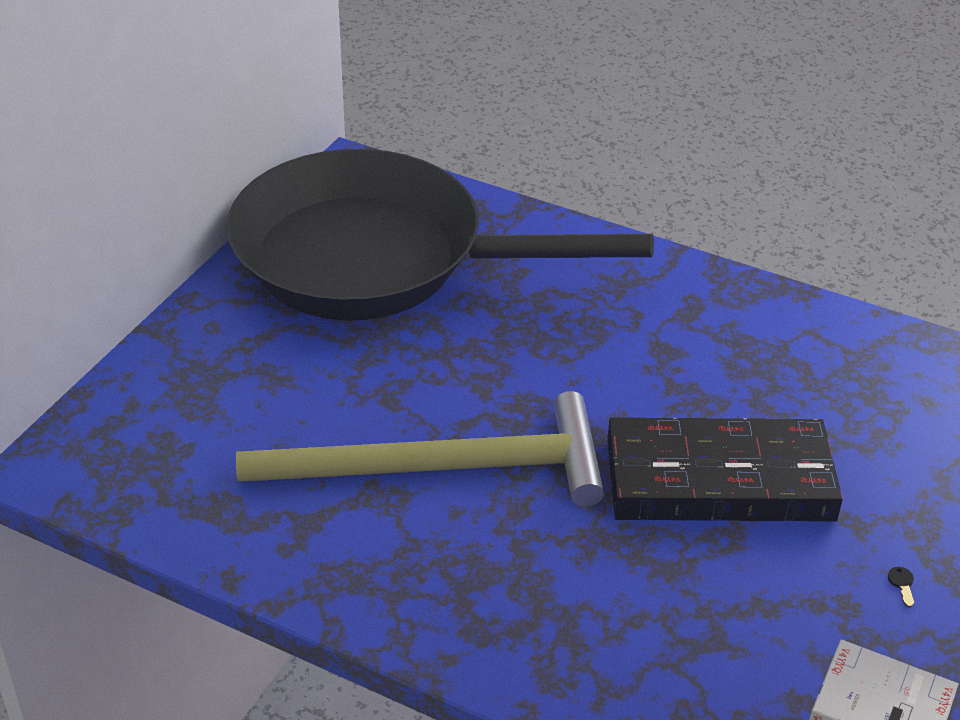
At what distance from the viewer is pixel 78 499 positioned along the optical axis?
1.26 meters

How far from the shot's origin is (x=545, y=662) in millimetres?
1146

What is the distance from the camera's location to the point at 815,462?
126.7 cm

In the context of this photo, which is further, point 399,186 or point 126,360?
point 399,186

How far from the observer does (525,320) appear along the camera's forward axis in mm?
1439

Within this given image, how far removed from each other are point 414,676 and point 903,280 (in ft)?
5.57

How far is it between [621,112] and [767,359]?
1.65 m

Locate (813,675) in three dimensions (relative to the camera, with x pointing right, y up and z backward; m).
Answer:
(0.246, -0.232, -1.141)

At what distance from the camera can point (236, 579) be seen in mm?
1200

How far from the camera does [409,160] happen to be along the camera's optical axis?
1.56 metres

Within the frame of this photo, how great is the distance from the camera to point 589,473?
125.5 centimetres

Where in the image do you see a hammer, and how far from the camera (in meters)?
[446,455], 1.275 meters

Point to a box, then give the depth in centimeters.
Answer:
[722, 469], 125.9 centimeters

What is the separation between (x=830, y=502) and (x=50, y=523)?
0.62 m

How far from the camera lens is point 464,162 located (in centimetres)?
284.7

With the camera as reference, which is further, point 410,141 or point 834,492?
point 410,141

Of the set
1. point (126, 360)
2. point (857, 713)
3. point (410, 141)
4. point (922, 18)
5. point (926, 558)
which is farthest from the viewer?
point (922, 18)

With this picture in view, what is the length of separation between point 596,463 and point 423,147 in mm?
1691

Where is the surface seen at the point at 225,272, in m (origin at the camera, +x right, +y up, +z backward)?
(-0.244, 0.084, -1.485)
